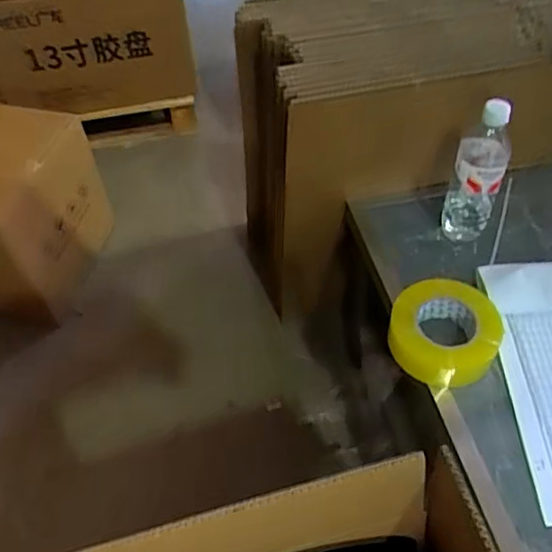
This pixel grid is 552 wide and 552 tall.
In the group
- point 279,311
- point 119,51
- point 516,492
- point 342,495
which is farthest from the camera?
point 119,51

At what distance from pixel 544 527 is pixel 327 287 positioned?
63.1 cm

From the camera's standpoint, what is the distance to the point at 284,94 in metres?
0.76

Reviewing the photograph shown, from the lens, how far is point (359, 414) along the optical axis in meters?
1.18

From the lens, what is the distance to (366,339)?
43.24 inches

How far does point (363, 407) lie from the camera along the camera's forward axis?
117.9cm

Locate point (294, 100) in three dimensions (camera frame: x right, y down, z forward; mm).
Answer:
(23, -225, 737)

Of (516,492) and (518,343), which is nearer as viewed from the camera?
(516,492)

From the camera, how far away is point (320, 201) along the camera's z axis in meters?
0.99

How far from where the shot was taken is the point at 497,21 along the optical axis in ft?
2.77

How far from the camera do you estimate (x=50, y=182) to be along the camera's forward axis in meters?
1.27

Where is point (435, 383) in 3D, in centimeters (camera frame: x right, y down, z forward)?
(20.4, 13.8, 73.6)

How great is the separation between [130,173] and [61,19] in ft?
1.40

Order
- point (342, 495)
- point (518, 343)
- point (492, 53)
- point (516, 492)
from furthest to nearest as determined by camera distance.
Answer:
point (492, 53)
point (518, 343)
point (516, 492)
point (342, 495)

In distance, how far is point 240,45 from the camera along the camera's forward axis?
3.159ft

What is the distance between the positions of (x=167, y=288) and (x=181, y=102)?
542 mm

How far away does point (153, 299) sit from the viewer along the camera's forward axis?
161.0 cm

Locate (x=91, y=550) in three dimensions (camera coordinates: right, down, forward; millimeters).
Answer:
(-167, 249, 522)

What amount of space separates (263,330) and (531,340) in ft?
2.19

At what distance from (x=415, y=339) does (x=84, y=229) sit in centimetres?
89.5

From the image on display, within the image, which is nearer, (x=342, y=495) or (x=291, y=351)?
(x=342, y=495)

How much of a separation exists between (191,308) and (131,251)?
227 mm

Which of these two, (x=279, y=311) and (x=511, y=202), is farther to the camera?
(x=279, y=311)
